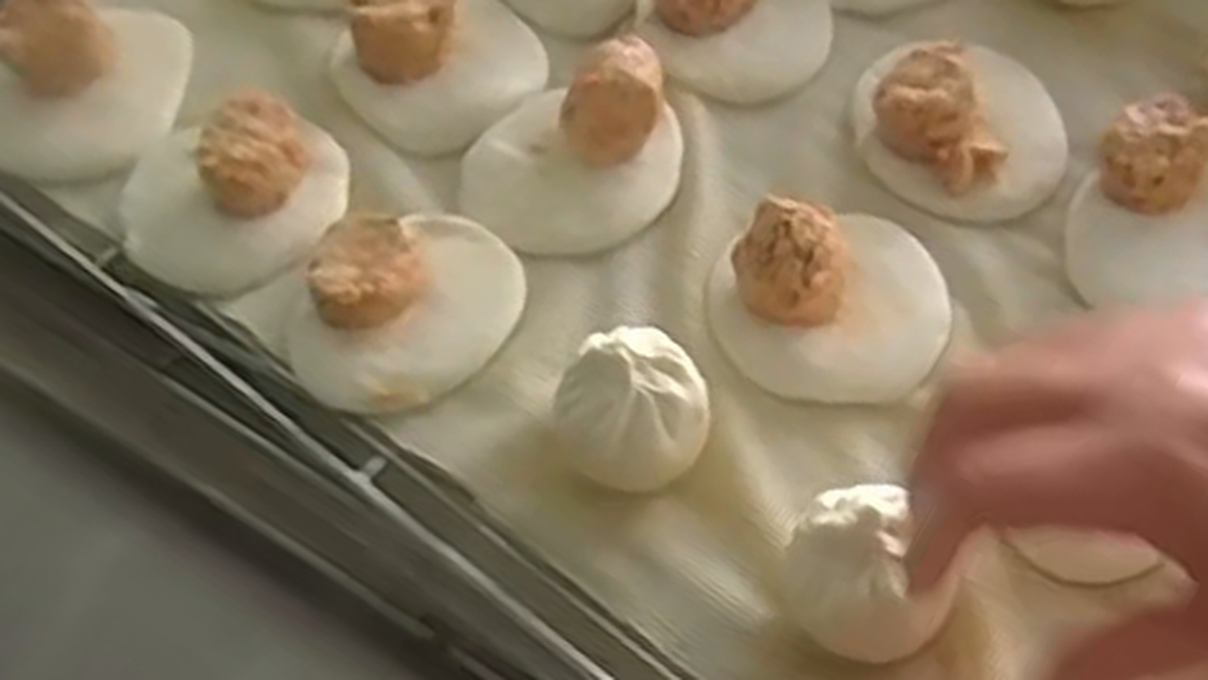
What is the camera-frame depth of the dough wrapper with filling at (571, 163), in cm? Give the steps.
Edge pixels: (462, 214), (662, 64)
True span across the view ≈ 9.3 cm
Span in pixels = sqrt((662 - 462)^2 + (214 - 64)^2) = 250 px
Focal length ≈ 1450 px
Depth = focal length * true span / span in pixels = 1450 * 9.3 / 250 = 53.9 cm
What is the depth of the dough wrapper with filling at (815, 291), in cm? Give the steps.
Edge pixels: (707, 303), (952, 303)
True span across the view ≈ 8.4 cm
Span in pixels = 952 - 707 = 245 px
Depth = focal length * true span / span in pixels = 1450 * 8.4 / 245 = 49.7 cm
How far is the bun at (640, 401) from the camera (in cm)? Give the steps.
Edge pixels: (629, 326), (629, 497)
True span across the view ≈ 5.5 cm
Span in pixels = 497 - 326 = 171 px
Depth = focal length * true span / span in pixels = 1450 * 5.5 / 171 = 46.6 cm
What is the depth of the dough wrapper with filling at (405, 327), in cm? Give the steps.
Edge pixels: (285, 314), (523, 314)
True span across the view ≈ 8.3 cm
Span in pixels = 523 - 285 = 238 px
Depth = focal length * true span / span in pixels = 1450 * 8.3 / 238 = 50.6 cm
